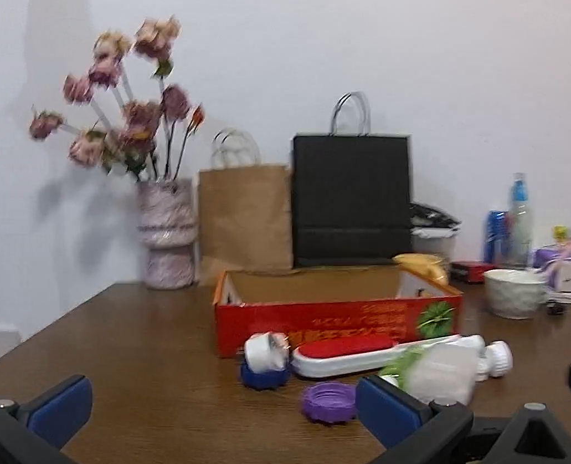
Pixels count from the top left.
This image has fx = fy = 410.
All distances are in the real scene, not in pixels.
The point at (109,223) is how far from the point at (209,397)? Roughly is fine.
I get 70 cm.
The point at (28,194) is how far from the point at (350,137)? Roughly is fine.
I get 82 cm.
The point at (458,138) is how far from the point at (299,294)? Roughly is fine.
I get 59 cm.
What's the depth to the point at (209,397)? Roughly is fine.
It's roughly 39 cm from the lens.
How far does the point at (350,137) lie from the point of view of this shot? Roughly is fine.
I'd estimate 85 cm.
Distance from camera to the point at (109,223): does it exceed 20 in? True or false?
true
